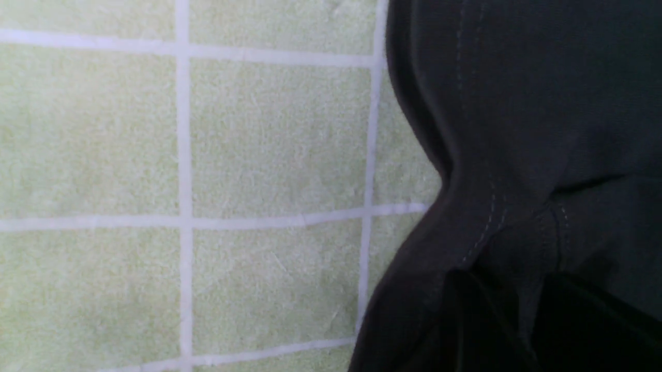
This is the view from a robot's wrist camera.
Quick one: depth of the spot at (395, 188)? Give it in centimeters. 12.9 cm
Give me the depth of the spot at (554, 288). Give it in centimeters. 10.9 cm
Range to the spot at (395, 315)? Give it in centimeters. 12.9 cm
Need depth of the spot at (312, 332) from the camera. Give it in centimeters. 13.2 cm
